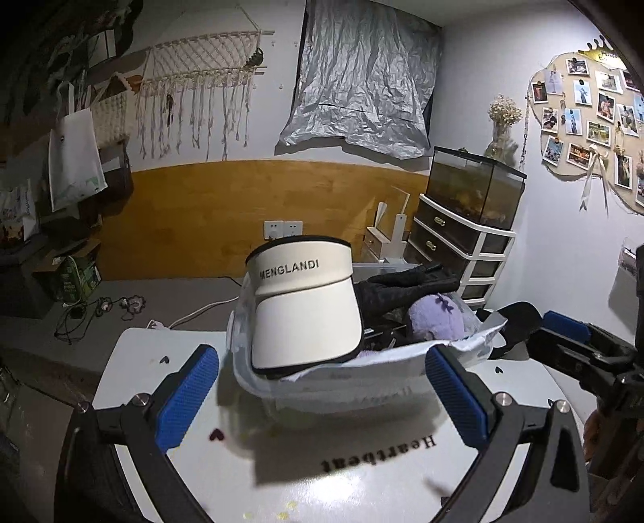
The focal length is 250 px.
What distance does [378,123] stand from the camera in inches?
36.00

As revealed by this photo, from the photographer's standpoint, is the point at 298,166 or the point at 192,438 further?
the point at 298,166

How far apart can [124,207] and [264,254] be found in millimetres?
1039

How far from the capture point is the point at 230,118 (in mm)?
796

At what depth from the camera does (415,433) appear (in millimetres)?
377

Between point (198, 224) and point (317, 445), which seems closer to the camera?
point (317, 445)

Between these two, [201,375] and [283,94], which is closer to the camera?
[201,375]

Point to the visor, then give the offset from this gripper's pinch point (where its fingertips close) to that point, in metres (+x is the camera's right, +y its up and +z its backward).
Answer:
(300, 310), offset (-0.022, -0.005, -0.151)

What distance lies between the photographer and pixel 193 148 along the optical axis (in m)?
0.825

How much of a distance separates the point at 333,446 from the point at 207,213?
98.1 cm

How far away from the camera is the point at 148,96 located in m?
0.634

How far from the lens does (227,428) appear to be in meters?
0.361

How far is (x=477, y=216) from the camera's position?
0.599 m

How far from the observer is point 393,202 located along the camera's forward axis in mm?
1001

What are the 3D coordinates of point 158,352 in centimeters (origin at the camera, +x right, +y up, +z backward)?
(-38.3, -18.3, -47.5)

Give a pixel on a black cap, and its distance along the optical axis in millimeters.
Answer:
(517, 322), 555 millimeters

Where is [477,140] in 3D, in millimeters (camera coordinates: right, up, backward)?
(633, 543, -731)

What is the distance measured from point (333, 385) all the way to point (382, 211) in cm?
95.5

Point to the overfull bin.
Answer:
(362,378)

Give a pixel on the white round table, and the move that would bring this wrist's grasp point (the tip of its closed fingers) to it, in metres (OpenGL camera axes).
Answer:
[362,475], offset (0.071, -0.299, -0.178)

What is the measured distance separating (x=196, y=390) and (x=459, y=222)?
0.769 m
